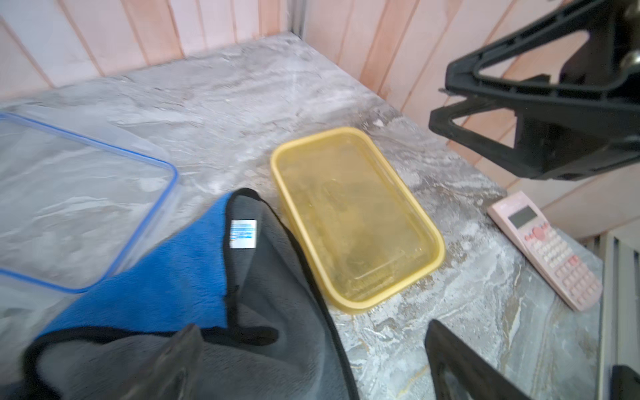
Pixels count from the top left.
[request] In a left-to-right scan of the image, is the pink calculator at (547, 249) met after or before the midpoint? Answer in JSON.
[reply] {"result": "after"}
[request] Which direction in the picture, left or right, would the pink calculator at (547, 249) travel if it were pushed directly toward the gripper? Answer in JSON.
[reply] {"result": "left"}
